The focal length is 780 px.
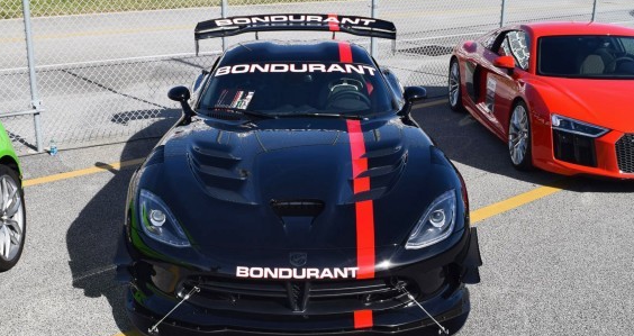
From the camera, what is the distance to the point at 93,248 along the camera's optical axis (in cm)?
525

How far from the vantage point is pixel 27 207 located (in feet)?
20.0

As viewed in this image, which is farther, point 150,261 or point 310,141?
point 310,141

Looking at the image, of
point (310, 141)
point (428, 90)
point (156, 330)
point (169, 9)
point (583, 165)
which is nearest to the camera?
point (156, 330)

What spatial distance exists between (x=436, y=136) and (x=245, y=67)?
11.0 ft

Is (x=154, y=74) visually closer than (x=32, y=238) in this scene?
No

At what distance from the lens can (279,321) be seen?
3624 mm

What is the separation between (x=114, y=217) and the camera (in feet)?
19.2

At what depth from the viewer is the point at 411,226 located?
3912 millimetres

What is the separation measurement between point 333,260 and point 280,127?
1.47 metres

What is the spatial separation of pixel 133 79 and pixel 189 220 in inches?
303

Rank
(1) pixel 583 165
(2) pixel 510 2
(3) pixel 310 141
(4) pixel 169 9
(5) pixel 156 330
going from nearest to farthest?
(5) pixel 156 330 < (3) pixel 310 141 < (1) pixel 583 165 < (4) pixel 169 9 < (2) pixel 510 2

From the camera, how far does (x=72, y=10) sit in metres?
18.1

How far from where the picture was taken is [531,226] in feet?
19.2

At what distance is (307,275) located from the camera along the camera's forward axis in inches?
142

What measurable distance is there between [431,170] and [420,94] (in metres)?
1.33

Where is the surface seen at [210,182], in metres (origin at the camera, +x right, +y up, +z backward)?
(-0.57, -0.08, -4.17)

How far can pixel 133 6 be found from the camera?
18575 millimetres

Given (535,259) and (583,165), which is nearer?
(535,259)

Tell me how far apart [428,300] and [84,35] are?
12945 millimetres

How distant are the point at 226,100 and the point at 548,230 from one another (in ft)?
8.27

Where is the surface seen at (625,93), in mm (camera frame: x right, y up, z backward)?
(2696, 647, -6973)

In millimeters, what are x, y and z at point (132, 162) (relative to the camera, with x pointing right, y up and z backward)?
(-1748, 54, -7307)
